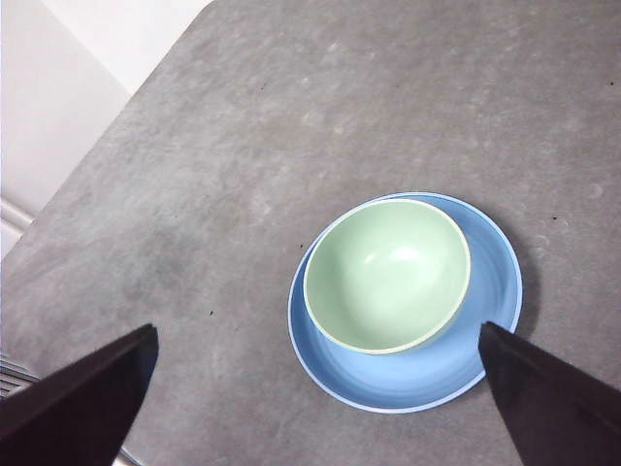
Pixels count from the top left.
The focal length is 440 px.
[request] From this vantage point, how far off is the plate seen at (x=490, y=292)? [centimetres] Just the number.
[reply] 35.5
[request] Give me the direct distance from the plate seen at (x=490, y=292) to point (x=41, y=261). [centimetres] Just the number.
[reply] 64.9
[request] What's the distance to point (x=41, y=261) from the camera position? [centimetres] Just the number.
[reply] 67.5
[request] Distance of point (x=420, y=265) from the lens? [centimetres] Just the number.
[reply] 38.5
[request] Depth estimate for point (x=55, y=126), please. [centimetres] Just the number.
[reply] 126.1
